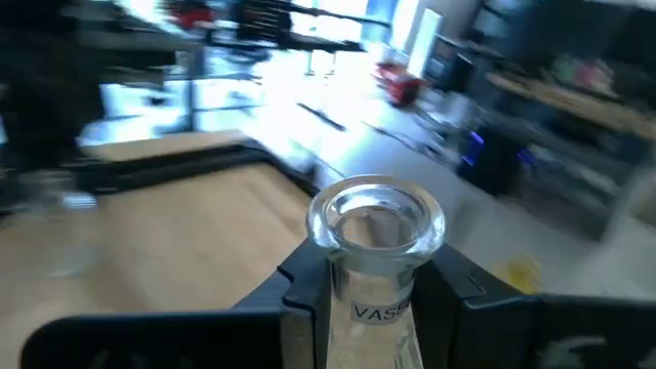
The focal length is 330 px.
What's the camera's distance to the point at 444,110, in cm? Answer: 398.4 cm.
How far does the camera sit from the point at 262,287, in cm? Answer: 6.7 cm.
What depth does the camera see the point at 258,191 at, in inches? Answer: 25.6 in.
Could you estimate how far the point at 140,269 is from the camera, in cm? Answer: 43.5 cm.
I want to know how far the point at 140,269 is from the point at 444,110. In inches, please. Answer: 157.8 in.
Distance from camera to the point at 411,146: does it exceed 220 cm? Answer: Yes.
